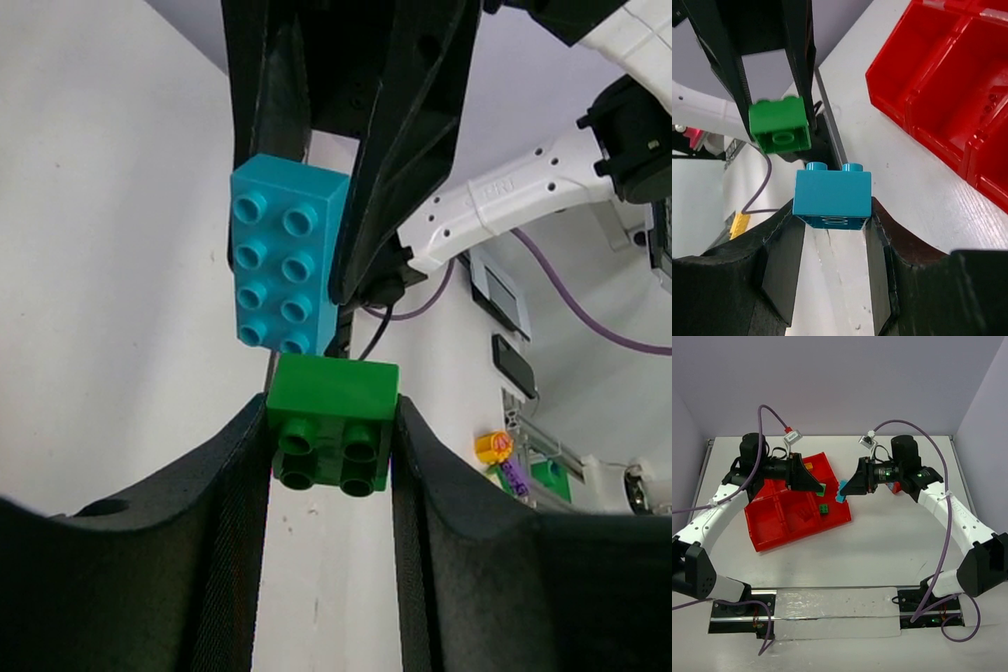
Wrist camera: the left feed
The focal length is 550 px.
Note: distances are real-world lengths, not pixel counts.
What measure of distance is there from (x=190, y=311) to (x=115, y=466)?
160mm

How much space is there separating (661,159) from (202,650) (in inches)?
18.10

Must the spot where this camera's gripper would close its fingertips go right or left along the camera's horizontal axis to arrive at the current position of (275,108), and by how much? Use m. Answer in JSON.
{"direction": "left", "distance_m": 0.019}

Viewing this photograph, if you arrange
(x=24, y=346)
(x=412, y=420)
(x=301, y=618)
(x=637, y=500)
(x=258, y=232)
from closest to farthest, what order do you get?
1. (x=412, y=420)
2. (x=258, y=232)
3. (x=24, y=346)
4. (x=301, y=618)
5. (x=637, y=500)

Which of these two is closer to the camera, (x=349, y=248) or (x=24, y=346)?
(x=349, y=248)

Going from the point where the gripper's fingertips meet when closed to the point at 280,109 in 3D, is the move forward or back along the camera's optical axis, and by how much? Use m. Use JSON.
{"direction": "forward", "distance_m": 0.035}

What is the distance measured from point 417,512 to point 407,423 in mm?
36

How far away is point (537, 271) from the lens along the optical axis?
120.0 cm

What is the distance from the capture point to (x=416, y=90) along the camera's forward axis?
157mm

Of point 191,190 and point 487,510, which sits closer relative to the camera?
point 487,510

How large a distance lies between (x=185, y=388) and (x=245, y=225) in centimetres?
34.1

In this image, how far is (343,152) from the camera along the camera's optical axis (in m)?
0.817

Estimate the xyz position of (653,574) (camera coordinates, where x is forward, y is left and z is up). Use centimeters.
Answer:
(3.1, -1.9, -1.4)

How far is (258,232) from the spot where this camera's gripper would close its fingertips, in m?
0.056

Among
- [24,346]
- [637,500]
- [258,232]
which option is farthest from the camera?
[637,500]

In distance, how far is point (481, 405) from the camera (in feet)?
2.952

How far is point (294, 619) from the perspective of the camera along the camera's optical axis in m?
0.476

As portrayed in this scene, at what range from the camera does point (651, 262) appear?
2.245ft

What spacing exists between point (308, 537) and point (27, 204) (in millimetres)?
374

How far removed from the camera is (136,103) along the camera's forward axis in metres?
0.553

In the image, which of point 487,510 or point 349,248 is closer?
point 487,510

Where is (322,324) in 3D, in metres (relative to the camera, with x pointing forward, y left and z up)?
(0.183, 0.004, 0.004)

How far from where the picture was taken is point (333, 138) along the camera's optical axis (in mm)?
805

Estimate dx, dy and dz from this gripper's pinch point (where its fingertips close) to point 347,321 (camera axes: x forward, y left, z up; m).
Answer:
(0.545, -0.016, 0.037)

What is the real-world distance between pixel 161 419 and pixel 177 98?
1.182 ft

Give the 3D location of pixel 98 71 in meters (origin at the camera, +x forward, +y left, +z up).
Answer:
(0.530, 0.227, 0.253)

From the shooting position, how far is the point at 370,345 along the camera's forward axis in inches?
27.03
